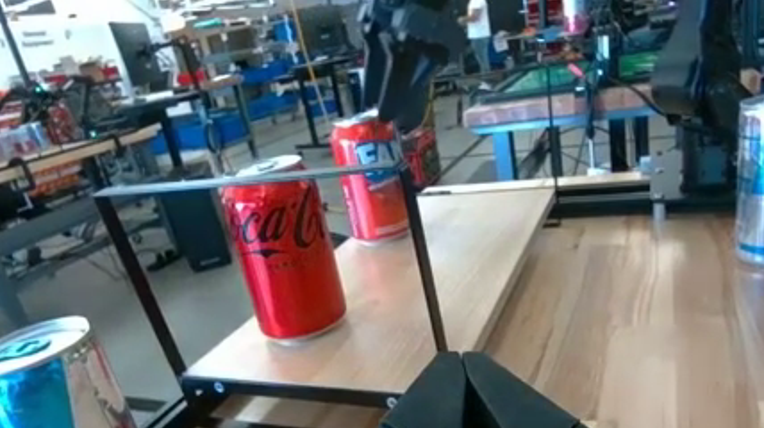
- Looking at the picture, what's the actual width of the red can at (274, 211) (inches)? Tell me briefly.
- A grasp on the red can at (274, 211) requires a jaw opening of about 2.4 inches.
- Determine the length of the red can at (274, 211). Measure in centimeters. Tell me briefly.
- Judging from the image, the red can at (274, 211) is about 11.1 centimeters long.
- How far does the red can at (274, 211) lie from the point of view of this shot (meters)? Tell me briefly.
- Along the camera's viewing axis, the red can at (274, 211) is 0.372 meters out.
